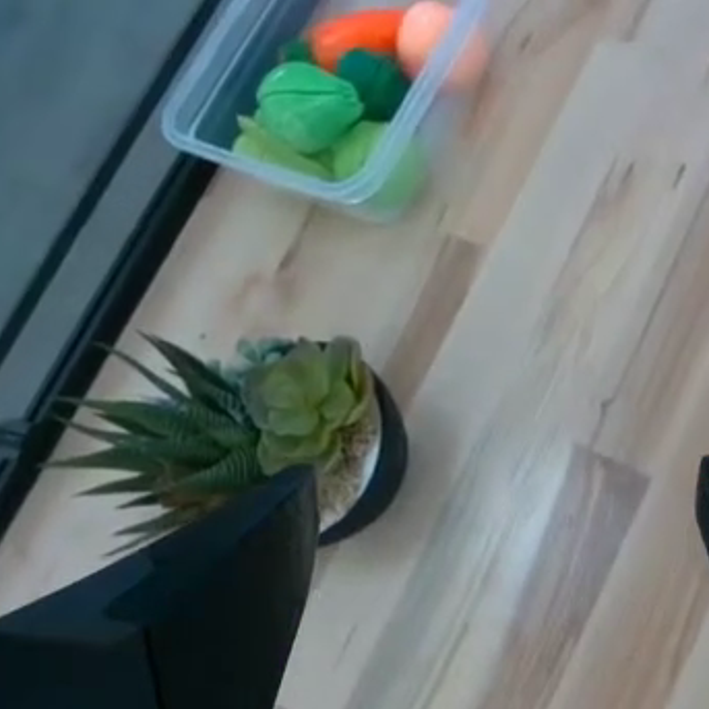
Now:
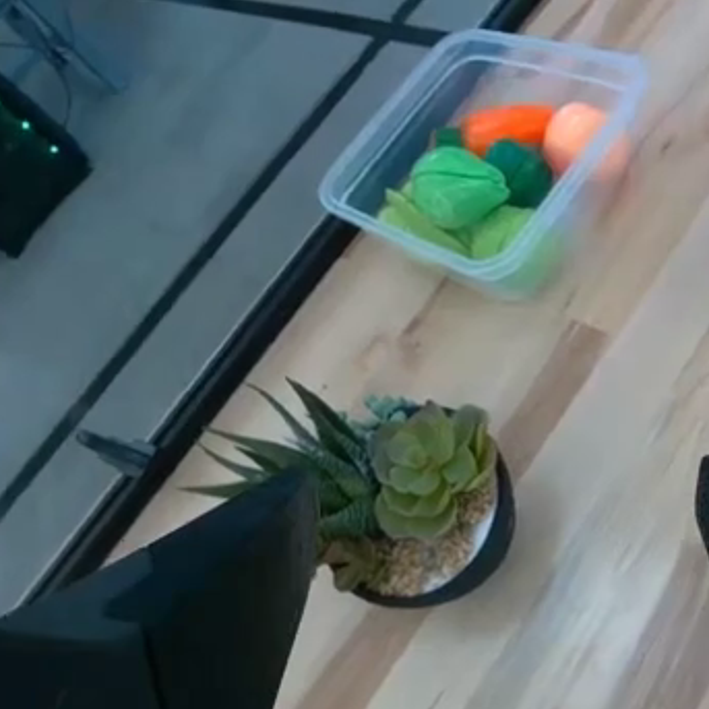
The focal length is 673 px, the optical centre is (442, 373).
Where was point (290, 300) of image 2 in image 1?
[153, 249]
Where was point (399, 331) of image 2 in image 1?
[274, 267]
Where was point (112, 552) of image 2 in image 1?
[5, 537]
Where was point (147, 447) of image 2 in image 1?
[20, 426]
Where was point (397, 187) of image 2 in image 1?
[250, 112]
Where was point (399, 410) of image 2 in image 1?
[274, 351]
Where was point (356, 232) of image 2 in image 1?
[214, 168]
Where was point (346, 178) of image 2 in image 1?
[190, 109]
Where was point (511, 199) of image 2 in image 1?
[367, 113]
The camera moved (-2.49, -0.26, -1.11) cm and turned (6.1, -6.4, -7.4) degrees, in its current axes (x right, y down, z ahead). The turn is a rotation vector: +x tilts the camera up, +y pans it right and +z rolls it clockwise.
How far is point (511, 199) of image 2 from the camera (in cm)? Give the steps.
In image 1: (367, 113)
Lens distortion: small
Without the rotation = (367, 113) rotated by (-6.1, 6.4, 7.4) degrees = (472, 191)
Disparity in x = 472 - 511 = -39 px
Pixels from centre = 472 - 442 = 30 px
Depth = (focal length * move right - pixels from centre * move ahead) / disparity = (673 * (-2.49) - 30 * (-1.11)) / (-39) = (-1675.77 - (-33.3)) / (-39) = -1642.47 / (-39) = 42.1 cm
